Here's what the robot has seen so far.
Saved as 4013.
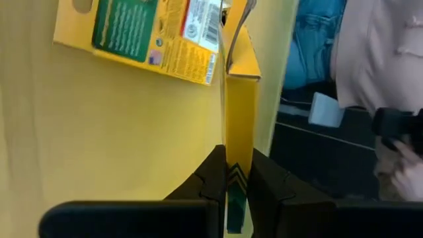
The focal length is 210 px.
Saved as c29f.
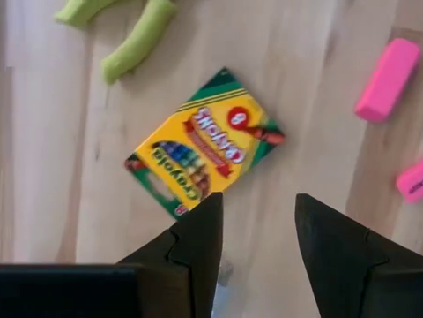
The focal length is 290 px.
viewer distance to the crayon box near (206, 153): 0.225 meters
